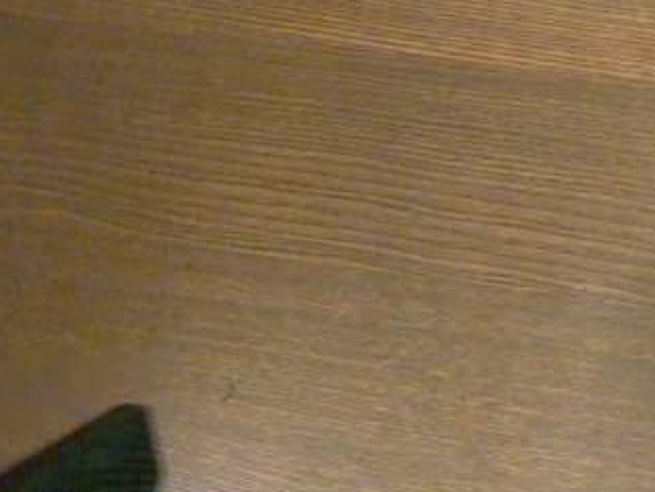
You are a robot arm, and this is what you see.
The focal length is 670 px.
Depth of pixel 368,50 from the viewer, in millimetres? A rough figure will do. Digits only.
332
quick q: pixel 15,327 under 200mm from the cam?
No
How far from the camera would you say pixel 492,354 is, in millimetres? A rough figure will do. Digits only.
312
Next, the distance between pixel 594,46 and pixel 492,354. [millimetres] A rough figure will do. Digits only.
156
